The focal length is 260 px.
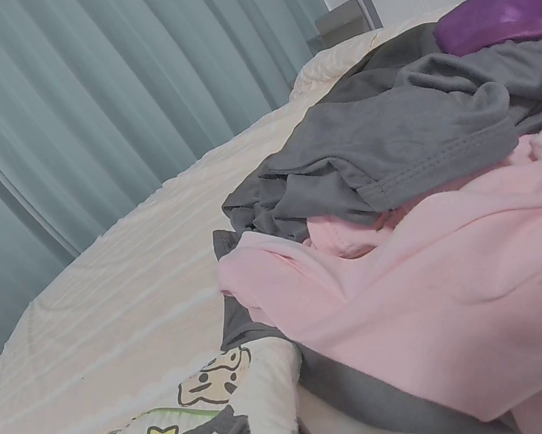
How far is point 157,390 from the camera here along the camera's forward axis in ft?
0.52

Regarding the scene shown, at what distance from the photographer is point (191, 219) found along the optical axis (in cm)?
42.8

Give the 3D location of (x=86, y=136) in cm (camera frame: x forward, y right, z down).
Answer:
(105.7, -82.1, -40.1)

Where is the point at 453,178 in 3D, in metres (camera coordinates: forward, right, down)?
(0.098, 0.074, -0.019)

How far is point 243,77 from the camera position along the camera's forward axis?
1168mm

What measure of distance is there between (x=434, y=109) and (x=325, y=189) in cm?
7.1

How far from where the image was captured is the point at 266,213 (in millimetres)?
212

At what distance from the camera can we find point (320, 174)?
6.52 inches

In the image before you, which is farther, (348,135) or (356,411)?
(348,135)

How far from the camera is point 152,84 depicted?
3.518ft

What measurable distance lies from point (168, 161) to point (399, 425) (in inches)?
50.19

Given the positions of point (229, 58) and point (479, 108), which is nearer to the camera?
point (479, 108)

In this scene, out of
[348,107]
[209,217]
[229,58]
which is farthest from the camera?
[229,58]

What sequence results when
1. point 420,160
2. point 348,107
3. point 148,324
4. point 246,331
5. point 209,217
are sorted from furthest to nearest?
point 209,217
point 148,324
point 348,107
point 246,331
point 420,160

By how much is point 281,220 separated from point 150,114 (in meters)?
1.16

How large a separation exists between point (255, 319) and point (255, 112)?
122.0 centimetres

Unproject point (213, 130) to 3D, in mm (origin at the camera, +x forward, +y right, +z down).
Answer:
(1204, -258, -402)

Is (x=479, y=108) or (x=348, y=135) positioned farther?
(x=348, y=135)

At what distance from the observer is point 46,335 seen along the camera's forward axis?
42.1 centimetres

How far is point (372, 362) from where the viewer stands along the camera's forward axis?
8.7 cm

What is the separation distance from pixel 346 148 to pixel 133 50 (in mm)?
1263

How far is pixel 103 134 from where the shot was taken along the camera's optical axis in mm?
1078

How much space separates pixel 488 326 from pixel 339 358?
0.06 meters
